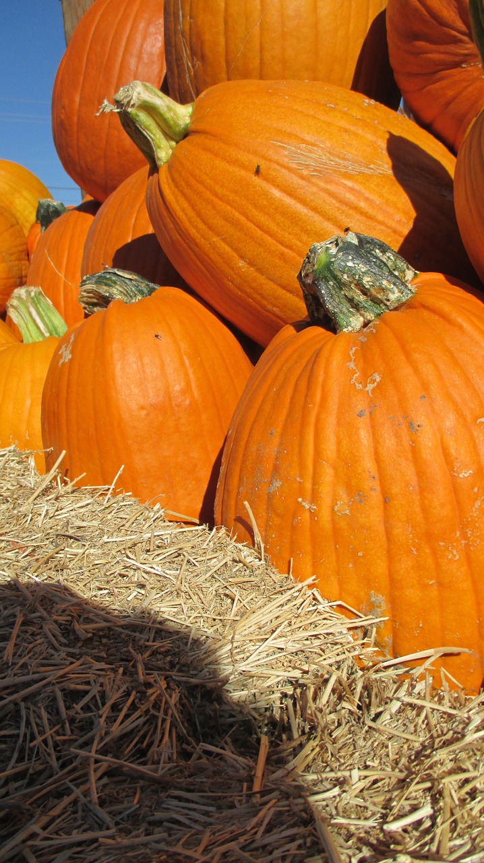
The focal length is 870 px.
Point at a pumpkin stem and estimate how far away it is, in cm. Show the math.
Position in the image: (353, 280)
Endpoints: (301, 287), (416, 274)
Apparent size = sqrt((416 - 301)^2 + (287 - 274)^2) = 116 px
Real size: about 9.8 cm
Depth = focal length * real size / apparent size = 870 * 9.8 / 116 = 73.5 cm
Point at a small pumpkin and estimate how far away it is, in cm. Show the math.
Position in the image: (284, 189)
Endpoints: (150, 176), (453, 202)
Apparent size = sqrt((453 - 150)^2 + (202 - 176)^2) = 304 px
Real size: about 30.5 cm
Depth = focal length * real size / apparent size = 870 * 30.5 / 304 = 87.3 cm
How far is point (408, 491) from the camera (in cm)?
66.4
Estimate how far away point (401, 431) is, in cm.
66.9
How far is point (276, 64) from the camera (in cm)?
99.0
